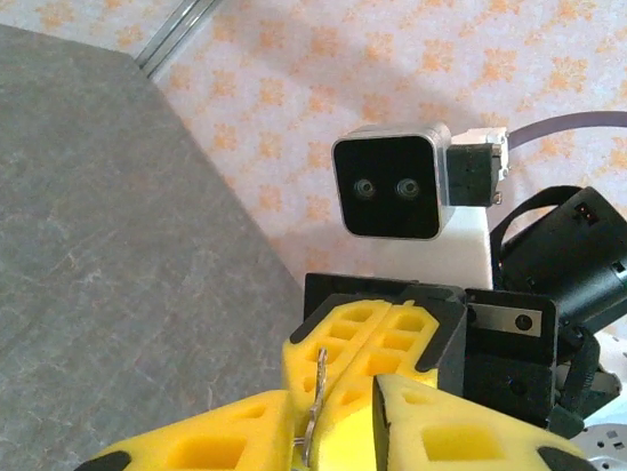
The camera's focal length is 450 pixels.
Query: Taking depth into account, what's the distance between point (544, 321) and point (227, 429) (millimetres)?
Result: ~133mm
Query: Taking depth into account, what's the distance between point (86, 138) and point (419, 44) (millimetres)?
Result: ~503mm
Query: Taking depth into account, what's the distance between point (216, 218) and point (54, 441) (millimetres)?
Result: ~409mm
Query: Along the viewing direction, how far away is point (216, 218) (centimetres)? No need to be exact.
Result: Its depth is about 72cm.
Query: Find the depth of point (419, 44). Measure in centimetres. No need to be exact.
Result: I'd say 69cm.
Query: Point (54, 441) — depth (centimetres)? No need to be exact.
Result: I'd estimate 36cm.
